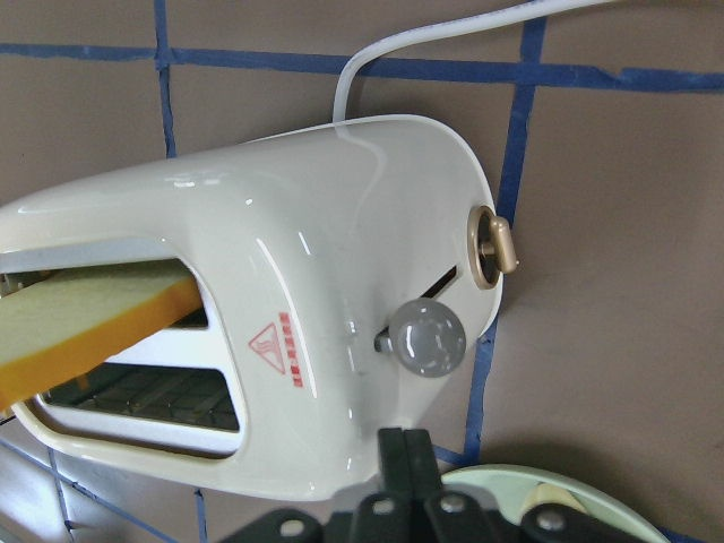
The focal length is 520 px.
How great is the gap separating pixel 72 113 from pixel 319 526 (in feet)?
1.376

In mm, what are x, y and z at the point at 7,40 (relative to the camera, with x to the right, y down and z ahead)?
(-295, -186, 423)

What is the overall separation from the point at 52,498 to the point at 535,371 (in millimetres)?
653

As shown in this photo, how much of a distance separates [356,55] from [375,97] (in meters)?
0.024

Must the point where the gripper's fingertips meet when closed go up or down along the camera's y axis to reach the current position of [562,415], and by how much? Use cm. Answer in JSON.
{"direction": "down", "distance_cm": 2.4}

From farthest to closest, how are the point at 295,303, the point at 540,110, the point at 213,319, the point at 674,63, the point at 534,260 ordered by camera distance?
the point at 534,260 > the point at 540,110 > the point at 674,63 > the point at 213,319 > the point at 295,303

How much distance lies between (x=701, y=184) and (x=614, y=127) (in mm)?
46

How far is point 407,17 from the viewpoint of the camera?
0.271 metres

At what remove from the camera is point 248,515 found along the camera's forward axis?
1.551 ft

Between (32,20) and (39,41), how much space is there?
0.050 ft

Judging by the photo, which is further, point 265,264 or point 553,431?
point 553,431

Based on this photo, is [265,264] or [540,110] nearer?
[265,264]

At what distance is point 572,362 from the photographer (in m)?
0.287

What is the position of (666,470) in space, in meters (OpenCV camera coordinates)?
(0.160, 0.109, 0.280)

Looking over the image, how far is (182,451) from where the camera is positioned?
21.2 cm

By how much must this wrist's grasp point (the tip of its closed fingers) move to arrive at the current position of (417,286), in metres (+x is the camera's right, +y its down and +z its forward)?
(0.007, -0.053, 0.027)

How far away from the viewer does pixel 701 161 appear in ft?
0.757

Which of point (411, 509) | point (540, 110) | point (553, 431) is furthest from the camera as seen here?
point (553, 431)

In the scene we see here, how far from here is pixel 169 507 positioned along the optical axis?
1.741 ft

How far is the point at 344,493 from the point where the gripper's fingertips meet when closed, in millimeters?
27

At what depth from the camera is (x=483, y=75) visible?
262 millimetres

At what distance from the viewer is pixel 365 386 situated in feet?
0.520

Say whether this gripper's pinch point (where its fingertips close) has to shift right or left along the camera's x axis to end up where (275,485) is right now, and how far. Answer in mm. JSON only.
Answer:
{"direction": "left", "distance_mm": 44}

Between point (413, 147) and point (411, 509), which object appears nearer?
point (411, 509)

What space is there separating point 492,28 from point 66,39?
32.4cm

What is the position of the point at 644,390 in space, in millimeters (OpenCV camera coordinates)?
(144, 64, 274)

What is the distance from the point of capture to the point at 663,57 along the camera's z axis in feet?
0.740
